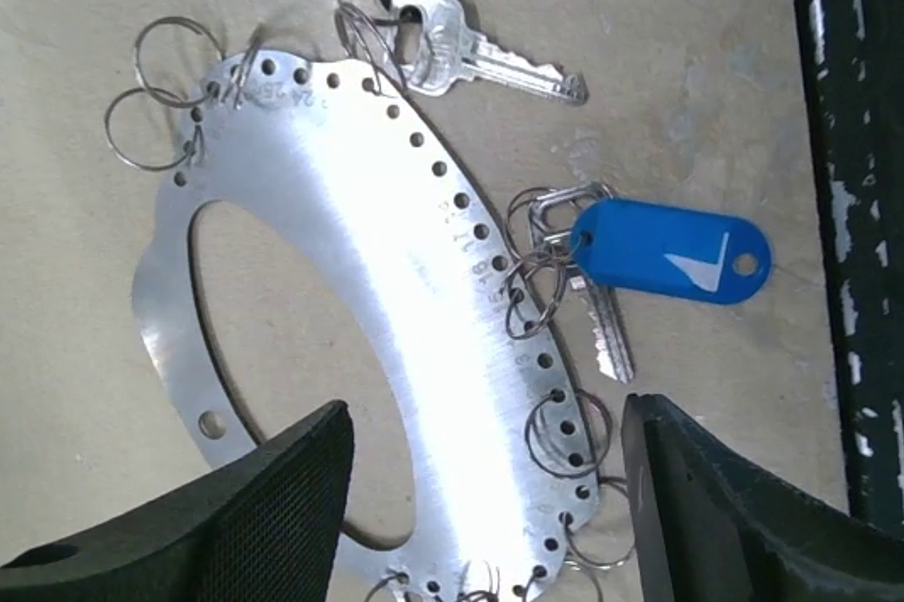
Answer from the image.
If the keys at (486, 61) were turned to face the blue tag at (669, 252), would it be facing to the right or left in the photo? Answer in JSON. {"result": "right"}
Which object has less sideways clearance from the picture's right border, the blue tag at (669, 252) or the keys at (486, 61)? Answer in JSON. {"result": "the blue tag"}
